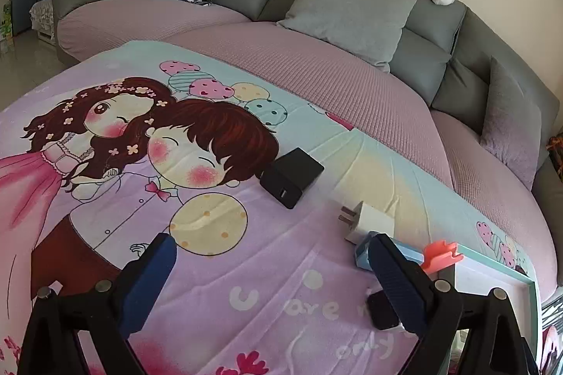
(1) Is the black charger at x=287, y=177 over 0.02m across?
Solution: yes
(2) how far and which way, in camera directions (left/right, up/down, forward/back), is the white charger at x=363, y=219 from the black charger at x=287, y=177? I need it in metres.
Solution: right: 0.071m; down: 0.040m; back: 0.002m
